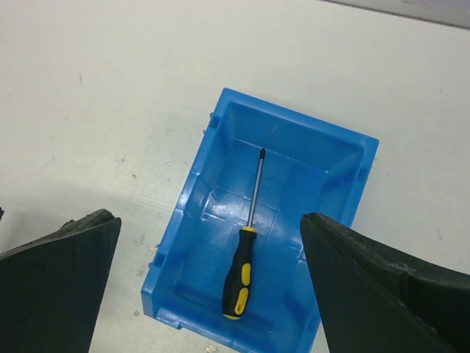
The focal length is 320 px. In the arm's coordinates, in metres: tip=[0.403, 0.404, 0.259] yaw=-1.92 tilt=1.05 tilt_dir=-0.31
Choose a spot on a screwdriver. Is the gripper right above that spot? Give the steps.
Screwdriver: at (236, 287)
Going straight down, the gripper lands at: (226, 227)
Error right in the picture ≈ 0.012 m
Error up in the picture ≈ -0.066 m
Picture right, in the arm's axes = (cos(yaw), sin(yaw)) = (cos(-1.92), sin(-1.92)) = (-0.342, -0.940)
Picture up, in the arm's axes = (-sin(yaw), cos(yaw)) = (0.940, -0.342)
Move = error right × picture right + error up × picture up = 0.012 × (-0.342, -0.940) + (-0.066) × (0.940, -0.342) = (-0.066, 0.011) m
Goal = tip + move = (0.403, 0.404) + (-0.066, 0.011) = (0.337, 0.415) m
Length of the move = √((-0.066)² + 0.011²) = 0.067 m
Lined up (within 0.02 m)? 0.067 ≥ 0.02, so no
